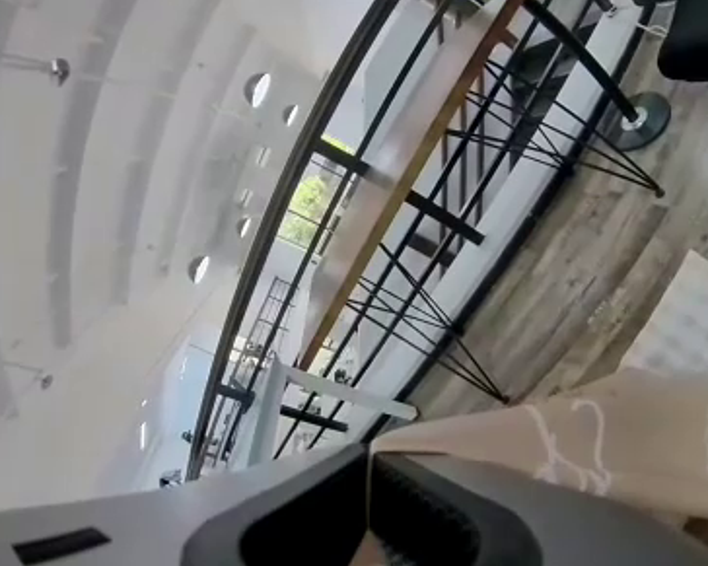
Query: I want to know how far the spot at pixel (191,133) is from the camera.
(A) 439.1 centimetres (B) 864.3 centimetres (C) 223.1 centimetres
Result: A
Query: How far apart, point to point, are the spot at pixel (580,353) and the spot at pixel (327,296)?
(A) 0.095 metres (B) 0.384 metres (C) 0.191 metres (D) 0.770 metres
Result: D
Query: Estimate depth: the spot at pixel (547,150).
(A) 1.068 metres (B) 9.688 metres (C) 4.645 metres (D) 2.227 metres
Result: A
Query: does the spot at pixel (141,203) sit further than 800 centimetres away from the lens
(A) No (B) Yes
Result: A
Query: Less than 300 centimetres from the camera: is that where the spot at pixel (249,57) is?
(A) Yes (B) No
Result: B
